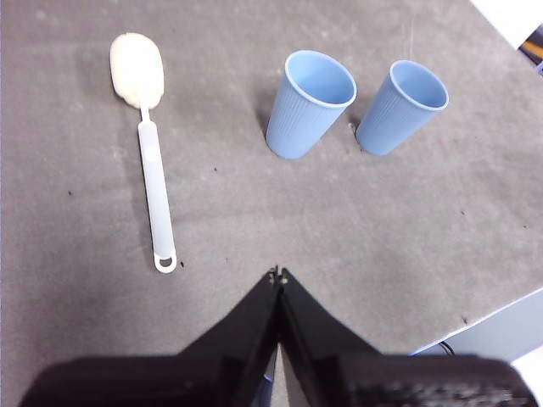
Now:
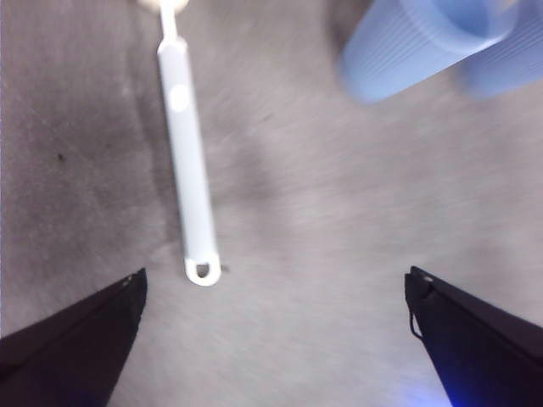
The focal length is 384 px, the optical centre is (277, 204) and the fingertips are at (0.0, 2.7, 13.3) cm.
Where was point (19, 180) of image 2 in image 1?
[41, 206]
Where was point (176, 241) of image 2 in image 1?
[146, 244]
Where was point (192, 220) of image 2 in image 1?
[159, 230]
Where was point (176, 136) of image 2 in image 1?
[149, 177]
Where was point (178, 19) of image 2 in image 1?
[152, 112]
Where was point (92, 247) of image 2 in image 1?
[87, 246]
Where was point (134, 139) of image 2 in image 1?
[120, 182]
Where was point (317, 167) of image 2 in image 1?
[252, 199]
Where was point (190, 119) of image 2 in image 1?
[159, 166]
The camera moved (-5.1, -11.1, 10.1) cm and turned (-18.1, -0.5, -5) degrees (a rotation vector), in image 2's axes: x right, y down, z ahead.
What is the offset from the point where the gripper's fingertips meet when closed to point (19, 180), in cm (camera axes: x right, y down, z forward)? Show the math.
In image 1: (41, 206)
Lens distortion: small
Corrected for the turn = (41, 206) rotated by (18.1, 0.5, 5) degrees = (38, 59)
Disparity in y = 59 - 180 = -121 px
Pixels from centre = 59 - 204 = -145 px
Depth = (focal length · move down - pixels from centre · move ahead) / disparity = (384 · (-11.1) - (-145) · 10.1) / (-121) = (-4262.4 - (-1464.5)) / (-121) = -2797.9 / (-121) = 23.1 cm
Right of the camera = (x - centre x) · depth / focal length = (19 - 277) · 23.1 / 384 = -15.5 cm
Down from the camera = (y - centre y) · depth / focal length = (180 - 204) · 23.1 / 384 = -1.4 cm
From the fingertips = (right, down, depth) - fingertips = (-15.5, -1.4, 23.1) - (0.0, 2.7, 13.3) = (-15.5, -4.1, 9.8) cm
Between the fingers? no
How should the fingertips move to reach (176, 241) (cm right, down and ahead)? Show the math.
In image 1: (146, 244)
Lens distortion: small
Corrected for the turn = (146, 244) rotated by (18.1, 0.5, 5) degrees = (149, 110)
Disparity in y = 110 - 241 = -131 px
Pixels from centre = 110 - 204 = -94 px
Depth = (focal length · move down - pixels from centre · move ahead) / disparity = (384 · (-11.1) - (-94) · 10.1) / (-131) = (-4262.4 - (-949.4)) / (-131) = -3313 / (-131) = 25.3 cm
Right of the camera = (x - centre x) · depth / focal length = (176 - 277) · 25.3 / 384 = -6.7 cm
Down from the camera = (y - centre y) · depth / focal length = (241 - 204) · 25.3 / 384 = 2.4 cm
From the fingertips = (right, down, depth) - fingertips = (-6.7, 2.4, 25.3) - (0.0, 2.7, 13.3) = (-6.7, -0.3, 12.0) cm
Between the fingers? no
